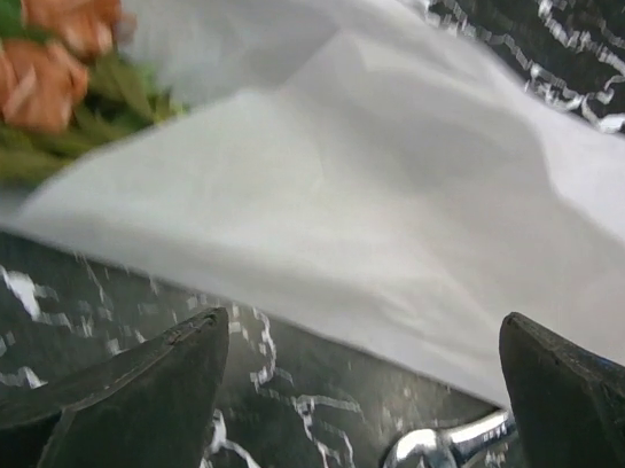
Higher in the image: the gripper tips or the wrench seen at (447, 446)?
the gripper tips
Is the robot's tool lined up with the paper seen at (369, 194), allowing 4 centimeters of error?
no
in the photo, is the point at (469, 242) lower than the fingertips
no
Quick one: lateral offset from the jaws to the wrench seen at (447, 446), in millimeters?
right by 51 millimeters
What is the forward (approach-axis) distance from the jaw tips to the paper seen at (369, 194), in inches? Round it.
approx. 6 inches
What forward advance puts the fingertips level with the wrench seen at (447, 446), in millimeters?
approx. 27 millimeters
